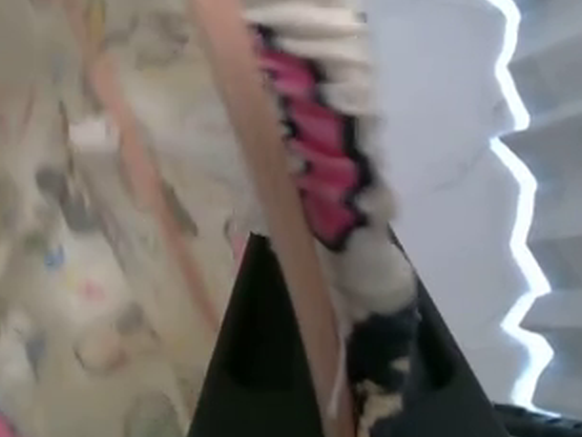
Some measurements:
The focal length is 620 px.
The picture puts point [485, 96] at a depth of 1.4 meters.
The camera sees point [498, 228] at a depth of 1.4 meters.
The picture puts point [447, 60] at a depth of 1.4 meters.
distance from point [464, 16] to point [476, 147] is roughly 0.3 meters
